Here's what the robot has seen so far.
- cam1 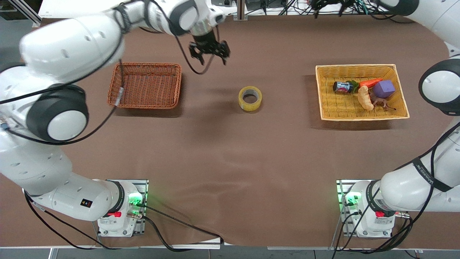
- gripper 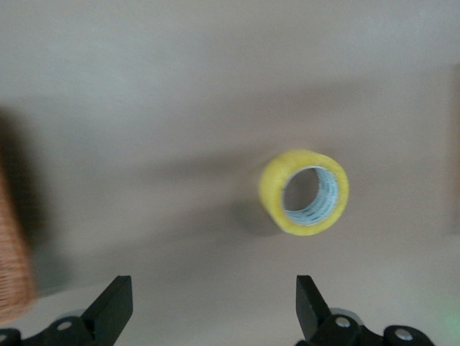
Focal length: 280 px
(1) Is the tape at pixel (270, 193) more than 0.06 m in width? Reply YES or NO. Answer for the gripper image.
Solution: YES
